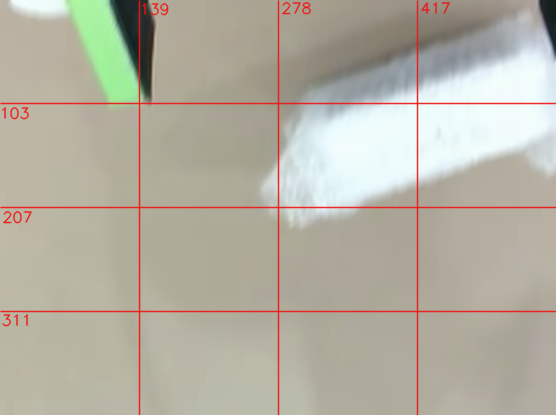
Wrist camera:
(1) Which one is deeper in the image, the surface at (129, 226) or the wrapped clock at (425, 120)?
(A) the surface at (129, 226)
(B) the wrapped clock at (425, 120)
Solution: (A) the surface at (129, 226)
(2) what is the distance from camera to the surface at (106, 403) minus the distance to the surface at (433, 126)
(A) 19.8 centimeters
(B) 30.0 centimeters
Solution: (A) 19.8 centimeters
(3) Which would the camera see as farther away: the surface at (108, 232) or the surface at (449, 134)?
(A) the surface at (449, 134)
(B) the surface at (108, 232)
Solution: (B) the surface at (108, 232)
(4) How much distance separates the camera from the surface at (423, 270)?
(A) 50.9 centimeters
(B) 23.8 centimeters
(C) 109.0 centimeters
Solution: (A) 50.9 centimeters
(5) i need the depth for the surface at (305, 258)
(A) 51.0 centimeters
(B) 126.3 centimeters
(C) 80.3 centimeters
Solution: (A) 51.0 centimeters
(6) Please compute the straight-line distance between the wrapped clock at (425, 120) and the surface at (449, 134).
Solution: 1.5 centimeters
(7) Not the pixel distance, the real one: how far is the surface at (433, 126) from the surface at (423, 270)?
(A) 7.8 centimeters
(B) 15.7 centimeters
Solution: (B) 15.7 centimeters
